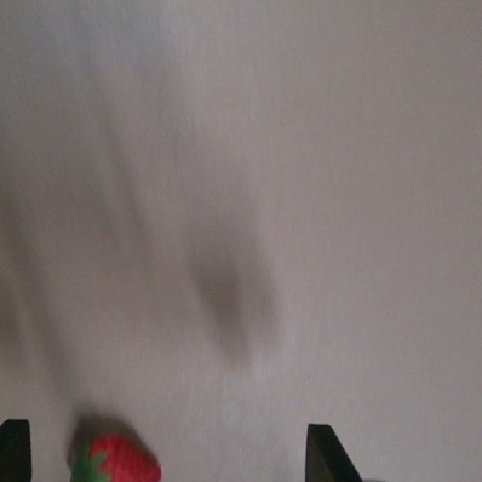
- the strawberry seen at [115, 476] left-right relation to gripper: Left.
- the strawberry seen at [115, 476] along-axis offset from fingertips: 1.2 centimetres.
